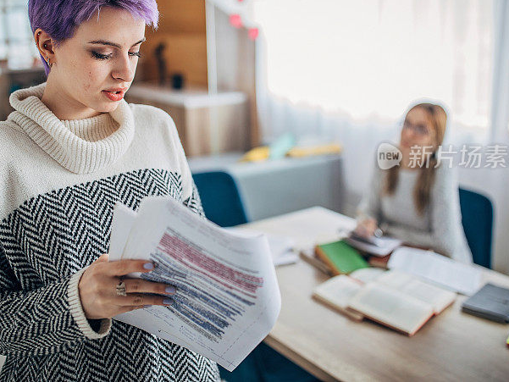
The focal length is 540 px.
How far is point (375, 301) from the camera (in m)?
1.49
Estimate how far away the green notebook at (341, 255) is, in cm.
175.2
